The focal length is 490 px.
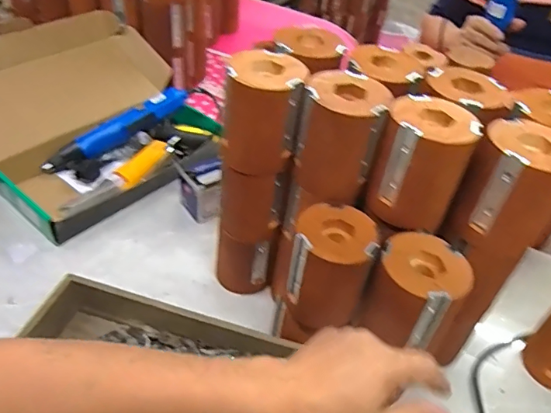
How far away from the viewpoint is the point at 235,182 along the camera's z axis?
528mm

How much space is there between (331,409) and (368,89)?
0.285m

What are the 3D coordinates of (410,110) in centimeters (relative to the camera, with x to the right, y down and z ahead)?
(12.1, -8.6, 43.8)

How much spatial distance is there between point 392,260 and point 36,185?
0.602 meters

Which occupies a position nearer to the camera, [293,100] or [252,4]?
[293,100]

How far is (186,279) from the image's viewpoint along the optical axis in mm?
654

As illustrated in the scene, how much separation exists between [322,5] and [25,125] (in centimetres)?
203.2

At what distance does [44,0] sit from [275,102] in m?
0.807

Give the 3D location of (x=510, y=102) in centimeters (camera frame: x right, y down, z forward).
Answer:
(22.9, -10.1, 47.6)

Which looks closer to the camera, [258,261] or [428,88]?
[428,88]

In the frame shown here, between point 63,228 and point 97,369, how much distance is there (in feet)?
1.296

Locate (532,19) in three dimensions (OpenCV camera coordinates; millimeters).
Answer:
(565, -410, 1073)

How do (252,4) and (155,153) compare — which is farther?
(252,4)

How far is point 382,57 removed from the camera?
522 mm

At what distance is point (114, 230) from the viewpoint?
0.714 m

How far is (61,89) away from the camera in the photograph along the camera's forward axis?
0.922m

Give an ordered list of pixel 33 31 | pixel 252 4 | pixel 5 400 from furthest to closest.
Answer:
pixel 252 4 > pixel 33 31 > pixel 5 400

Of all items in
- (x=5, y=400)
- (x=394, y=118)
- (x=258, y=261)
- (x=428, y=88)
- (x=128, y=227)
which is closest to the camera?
(x=5, y=400)

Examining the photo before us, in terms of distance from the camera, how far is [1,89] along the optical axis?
844 millimetres

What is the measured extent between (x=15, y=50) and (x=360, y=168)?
668 millimetres

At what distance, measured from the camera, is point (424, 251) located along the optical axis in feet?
1.469

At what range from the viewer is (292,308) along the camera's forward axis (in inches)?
19.64

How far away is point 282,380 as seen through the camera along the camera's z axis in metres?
0.335
